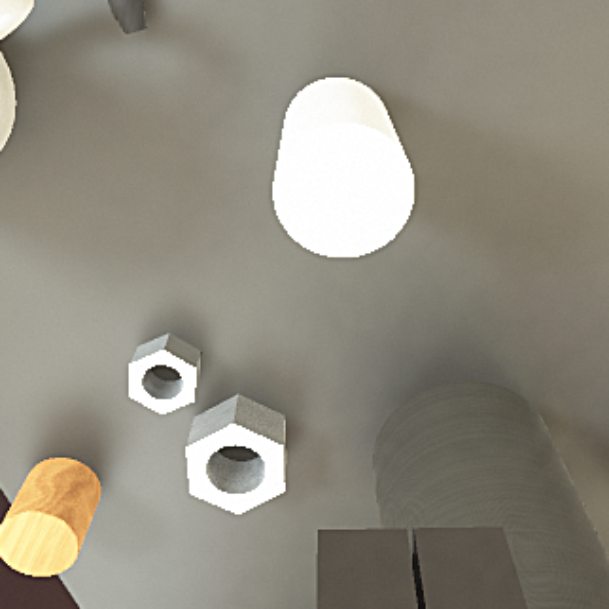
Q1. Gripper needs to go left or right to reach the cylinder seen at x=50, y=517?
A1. left

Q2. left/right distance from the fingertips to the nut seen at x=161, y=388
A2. 7.8 cm left

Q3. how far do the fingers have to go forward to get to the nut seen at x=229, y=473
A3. 18.1 cm

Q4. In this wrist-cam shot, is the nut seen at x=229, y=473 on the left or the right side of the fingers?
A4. left

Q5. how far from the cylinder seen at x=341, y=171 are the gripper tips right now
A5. 11.9 cm

